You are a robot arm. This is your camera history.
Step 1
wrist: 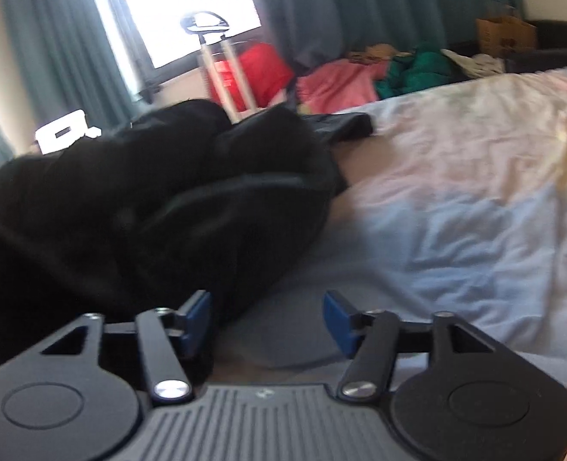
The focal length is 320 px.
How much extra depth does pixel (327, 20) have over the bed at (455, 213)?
1131 mm.
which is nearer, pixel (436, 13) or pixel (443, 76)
Pixel (443, 76).
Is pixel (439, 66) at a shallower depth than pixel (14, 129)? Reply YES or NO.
YES.
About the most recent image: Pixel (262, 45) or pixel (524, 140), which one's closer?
Pixel (524, 140).
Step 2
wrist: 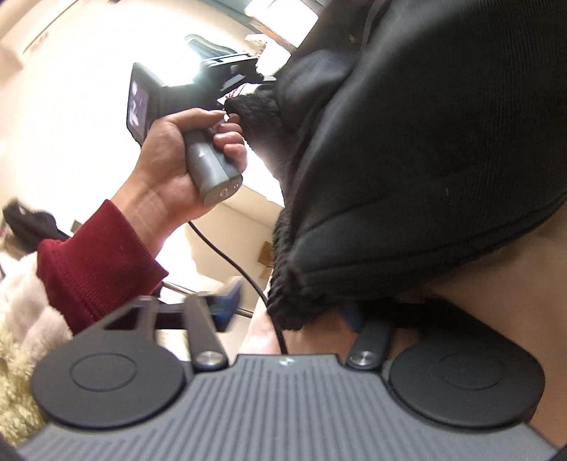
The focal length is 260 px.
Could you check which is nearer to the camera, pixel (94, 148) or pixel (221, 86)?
Pixel (221, 86).
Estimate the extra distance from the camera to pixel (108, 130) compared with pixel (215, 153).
1079 mm.
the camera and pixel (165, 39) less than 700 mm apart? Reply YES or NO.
NO.
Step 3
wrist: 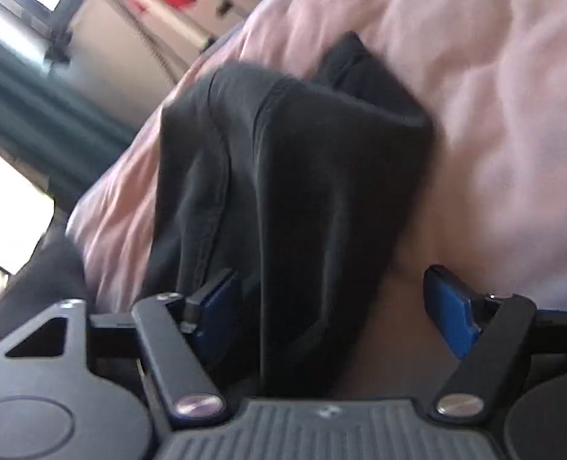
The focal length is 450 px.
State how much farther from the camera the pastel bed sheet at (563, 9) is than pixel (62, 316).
71 mm.
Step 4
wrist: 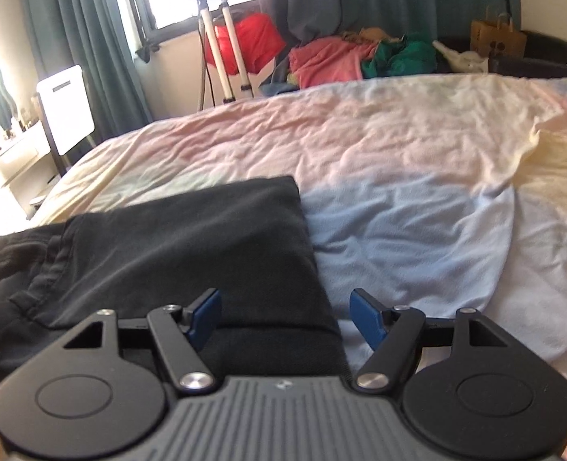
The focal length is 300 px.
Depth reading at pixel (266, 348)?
174 mm.
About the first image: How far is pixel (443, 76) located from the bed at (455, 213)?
1128 mm.
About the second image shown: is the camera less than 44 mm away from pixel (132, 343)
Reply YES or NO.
NO.
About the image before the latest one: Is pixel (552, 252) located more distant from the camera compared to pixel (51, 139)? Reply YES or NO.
NO.
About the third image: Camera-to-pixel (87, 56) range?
1529 mm.
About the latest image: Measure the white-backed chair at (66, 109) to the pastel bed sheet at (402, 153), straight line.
1455 mm.
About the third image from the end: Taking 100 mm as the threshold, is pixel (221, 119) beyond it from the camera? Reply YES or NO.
YES.
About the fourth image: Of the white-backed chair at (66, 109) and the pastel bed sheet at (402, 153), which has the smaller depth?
The pastel bed sheet.
